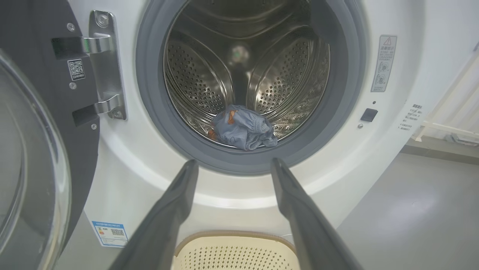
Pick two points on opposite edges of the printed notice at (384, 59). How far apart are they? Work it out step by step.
True span ≈ 7.8 cm
Edges: (379, 91), (389, 35)
Span in pixels = √((389 - 379)² + (91 - 35)²) = 57 px
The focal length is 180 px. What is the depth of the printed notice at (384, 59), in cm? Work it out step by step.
Depth = focal length · true span / span in pixels = 180 · 7.8 / 57 = 24.6 cm
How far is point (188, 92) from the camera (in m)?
0.54
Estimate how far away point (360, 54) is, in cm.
23.9
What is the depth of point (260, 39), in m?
0.49
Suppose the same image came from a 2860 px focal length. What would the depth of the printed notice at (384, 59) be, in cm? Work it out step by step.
Depth = focal length · true span / span in pixels = 2860 · 7.8 / 57 = 391.4 cm
